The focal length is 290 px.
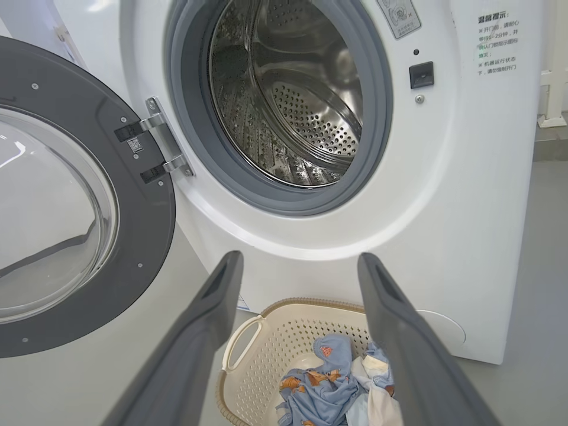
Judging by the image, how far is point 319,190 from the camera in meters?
0.444

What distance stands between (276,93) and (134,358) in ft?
2.380

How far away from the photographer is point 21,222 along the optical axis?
0.398 metres

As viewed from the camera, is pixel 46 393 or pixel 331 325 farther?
pixel 46 393

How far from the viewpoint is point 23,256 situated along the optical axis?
41.4 centimetres

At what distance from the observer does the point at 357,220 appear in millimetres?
417

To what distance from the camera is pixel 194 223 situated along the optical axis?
1.929ft

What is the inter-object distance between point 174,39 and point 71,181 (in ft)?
0.801

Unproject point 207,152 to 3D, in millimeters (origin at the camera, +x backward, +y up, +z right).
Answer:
(-475, 97, -124)

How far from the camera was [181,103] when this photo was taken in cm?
43.9

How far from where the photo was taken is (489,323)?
15.28 inches

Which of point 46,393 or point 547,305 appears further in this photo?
point 46,393

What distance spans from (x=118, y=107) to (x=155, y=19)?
0.136 meters

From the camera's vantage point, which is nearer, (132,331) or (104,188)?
(104,188)

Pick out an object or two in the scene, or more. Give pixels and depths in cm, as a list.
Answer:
- steel drum (293, 100): 68.9 cm

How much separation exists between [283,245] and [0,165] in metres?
0.410

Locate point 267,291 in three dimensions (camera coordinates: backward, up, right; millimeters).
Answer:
(-617, -167, -36)

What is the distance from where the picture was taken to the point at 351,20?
0.905 feet
